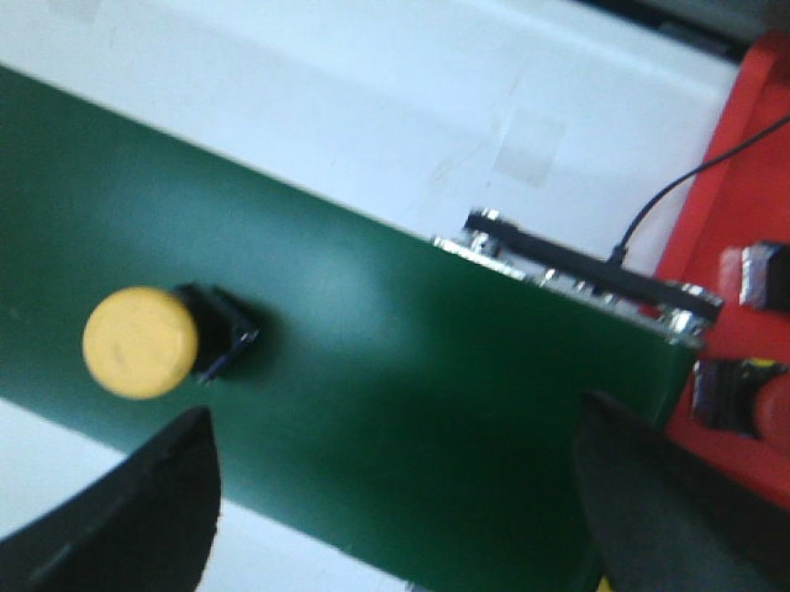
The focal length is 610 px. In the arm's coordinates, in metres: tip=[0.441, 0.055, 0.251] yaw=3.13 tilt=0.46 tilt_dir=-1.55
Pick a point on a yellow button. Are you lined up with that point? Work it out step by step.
Yellow button: pixel (141, 332)
Spot straight below the gripper: (409, 388)
Error right in the picture ≈ -0.098 m
Error up in the picture ≈ 0.026 m
Picture right, in the arm's axes = (cos(yaw), sin(yaw)) = (cos(3.13), sin(3.13)) = (-1.000, 0.012)
Picture up, in the arm's axes = (-sin(yaw), cos(yaw)) = (-0.012, -1.000)
Move = error right · picture right + error up · picture up = -0.098 · (-1.000, 0.012) + 0.026 · (-0.012, -1.000) = (0.098, -0.027) m
Goal = tip + move = (0.441, 0.055) + (0.098, -0.027) = (0.539, 0.028) m
Length of the move = √(0.098² + (-0.027)²) = 0.102 m
Lined up (within 0.02 m)? 0.102 ≥ 0.02, so no
